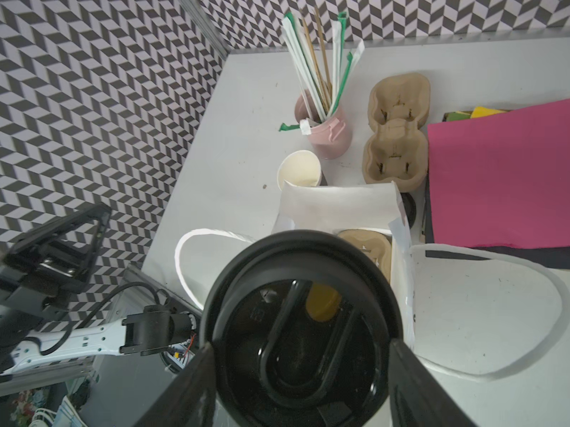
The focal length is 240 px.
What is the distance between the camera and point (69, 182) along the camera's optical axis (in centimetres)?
58.3

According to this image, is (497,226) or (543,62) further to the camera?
(543,62)

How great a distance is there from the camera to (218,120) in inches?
29.46

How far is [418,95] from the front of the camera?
43.5 centimetres

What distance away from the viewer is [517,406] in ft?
1.021

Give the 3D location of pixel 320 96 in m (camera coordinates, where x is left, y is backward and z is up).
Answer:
(-0.068, -0.450, 0.203)

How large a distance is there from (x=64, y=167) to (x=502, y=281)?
0.889 metres

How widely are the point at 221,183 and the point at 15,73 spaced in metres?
0.425

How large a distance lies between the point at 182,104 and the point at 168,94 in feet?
0.169

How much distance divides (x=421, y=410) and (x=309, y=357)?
0.133 ft

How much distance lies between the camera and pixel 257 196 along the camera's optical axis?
0.602 metres

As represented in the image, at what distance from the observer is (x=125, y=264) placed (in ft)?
2.389

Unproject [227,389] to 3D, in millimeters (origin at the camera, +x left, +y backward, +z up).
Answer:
(21, -87, -61)

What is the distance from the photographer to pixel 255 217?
0.589 m

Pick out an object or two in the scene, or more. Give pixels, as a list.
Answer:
- black domed lid (301, 324)

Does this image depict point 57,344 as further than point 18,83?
No

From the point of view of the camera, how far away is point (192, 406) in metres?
0.071

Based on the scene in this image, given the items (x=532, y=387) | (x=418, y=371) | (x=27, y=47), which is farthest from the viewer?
(x=27, y=47)
